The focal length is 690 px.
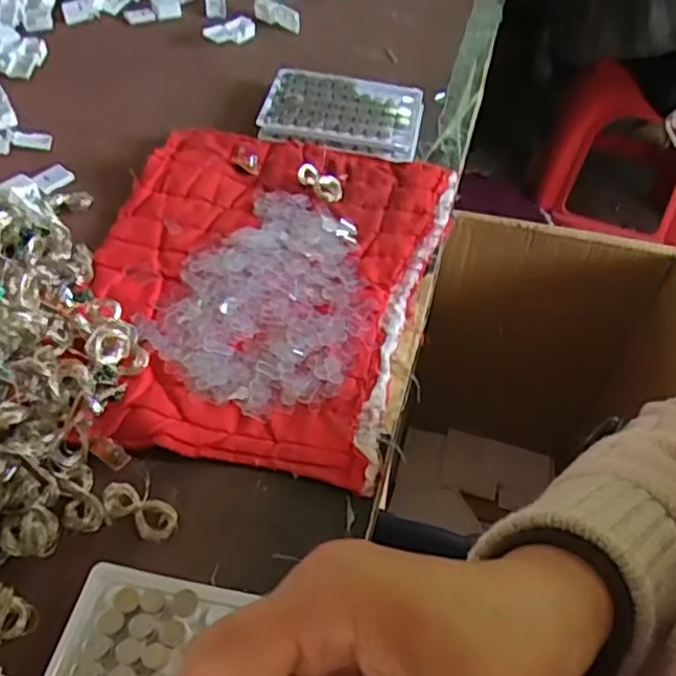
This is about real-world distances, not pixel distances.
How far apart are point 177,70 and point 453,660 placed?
0.64 meters

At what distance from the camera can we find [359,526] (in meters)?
0.36

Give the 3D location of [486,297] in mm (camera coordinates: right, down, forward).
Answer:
(217, -59, 1011)

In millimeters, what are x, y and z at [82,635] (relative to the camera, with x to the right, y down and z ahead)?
(-115, 134, 309)

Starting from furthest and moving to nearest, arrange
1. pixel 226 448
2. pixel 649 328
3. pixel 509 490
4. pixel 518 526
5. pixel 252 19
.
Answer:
1. pixel 509 490
2. pixel 649 328
3. pixel 252 19
4. pixel 226 448
5. pixel 518 526

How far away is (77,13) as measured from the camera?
724 millimetres

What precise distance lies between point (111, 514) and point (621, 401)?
0.99 m

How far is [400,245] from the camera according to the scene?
50.1cm

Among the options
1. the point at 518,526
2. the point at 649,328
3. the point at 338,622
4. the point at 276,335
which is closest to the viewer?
the point at 338,622

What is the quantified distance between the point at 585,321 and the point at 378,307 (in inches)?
25.57

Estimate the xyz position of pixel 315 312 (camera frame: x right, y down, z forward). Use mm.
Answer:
(-15, -16, 454)

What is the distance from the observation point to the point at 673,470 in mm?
281

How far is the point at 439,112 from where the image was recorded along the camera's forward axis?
0.64m

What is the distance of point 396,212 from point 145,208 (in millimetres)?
184

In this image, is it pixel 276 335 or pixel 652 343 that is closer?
pixel 276 335

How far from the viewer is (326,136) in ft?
1.90

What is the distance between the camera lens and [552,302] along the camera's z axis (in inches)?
39.01

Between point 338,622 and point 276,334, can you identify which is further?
point 276,334

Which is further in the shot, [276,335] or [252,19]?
[252,19]

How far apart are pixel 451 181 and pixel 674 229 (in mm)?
1040

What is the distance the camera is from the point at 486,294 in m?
1.00

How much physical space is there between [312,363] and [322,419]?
0.04 metres

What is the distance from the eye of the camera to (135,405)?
1.286 ft
